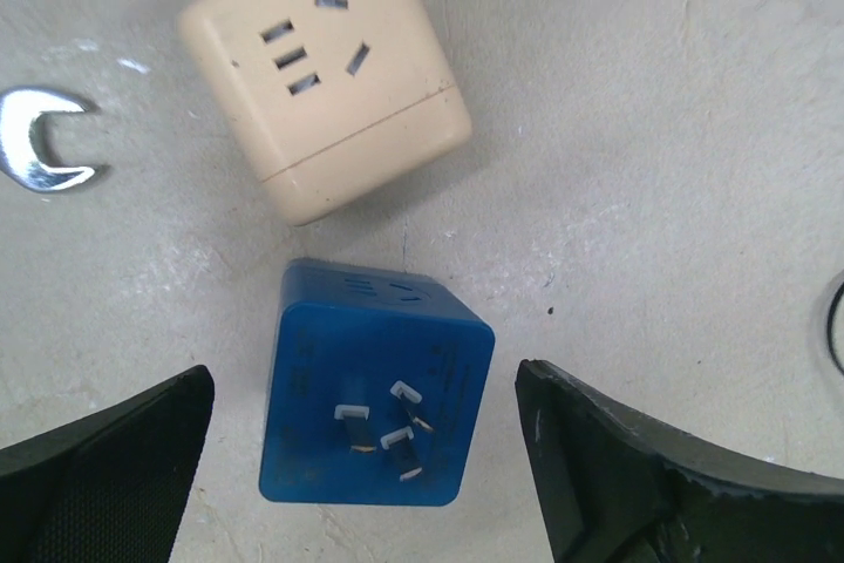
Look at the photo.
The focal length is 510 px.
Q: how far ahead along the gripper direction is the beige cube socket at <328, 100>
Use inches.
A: around 1.3 in
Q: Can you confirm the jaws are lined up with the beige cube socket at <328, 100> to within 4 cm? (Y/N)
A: N
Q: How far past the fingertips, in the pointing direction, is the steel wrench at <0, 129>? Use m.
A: around 0.062 m
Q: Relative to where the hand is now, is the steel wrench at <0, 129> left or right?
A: left
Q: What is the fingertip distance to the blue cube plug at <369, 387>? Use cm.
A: around 1.3 cm
